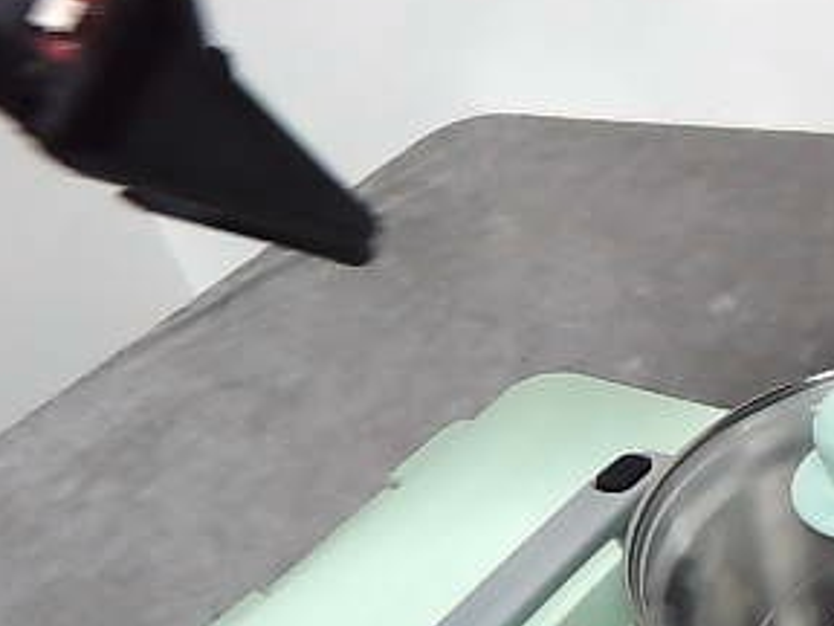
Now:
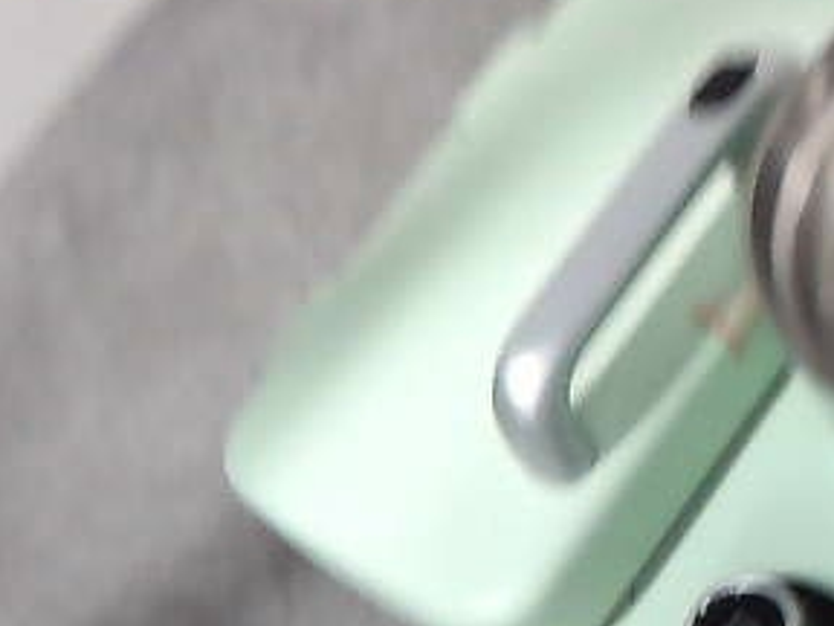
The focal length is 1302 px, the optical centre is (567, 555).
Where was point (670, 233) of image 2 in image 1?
[564, 581]
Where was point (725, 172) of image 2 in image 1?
[615, 546]
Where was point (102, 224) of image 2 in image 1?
[33, 532]
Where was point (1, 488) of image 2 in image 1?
out of view
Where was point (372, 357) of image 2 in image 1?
out of view
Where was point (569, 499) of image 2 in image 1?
out of view
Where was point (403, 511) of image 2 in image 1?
out of view
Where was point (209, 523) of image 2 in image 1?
out of view
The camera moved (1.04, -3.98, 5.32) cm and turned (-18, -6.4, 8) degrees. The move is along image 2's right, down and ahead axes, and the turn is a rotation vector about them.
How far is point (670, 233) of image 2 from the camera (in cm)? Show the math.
Match in image 1: (564, 581)
Lens distortion: small
Corrected for the turn = (564, 581) rotated by (18, 6.4, -8) degrees = (688, 150)
Disparity in y = 150 − 233 = -83 px
Pixels from centre = 150 − 555 = -405 px
Depth = (focal length × move down − pixels from centre × move ahead) / disparity = (1302 × (-3.98) − (-405) × 5.32) / (-83) = (-5181.96 − (-2154.6)) / (-83) = -3027.36 / (-83) = 36.5 cm
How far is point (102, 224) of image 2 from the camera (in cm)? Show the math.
Match in image 1: (33, 532)
Lens distortion: small
Corrected for the turn = (33, 532) rotated by (18, 6.4, -8) degrees = (149, 184)
Disparity in x = 149 − 102 = 47 px
Pixels from centre = 149 − 567 = -418 px
Depth = (focal length × move right − pixels from centre × move ahead) / disparity = (1302 × 1.04 − (-418) × 5.32) / 47 = (1354.08 − (-2223.76)) / 47 = 3577.84 / 47 = 76.1 cm
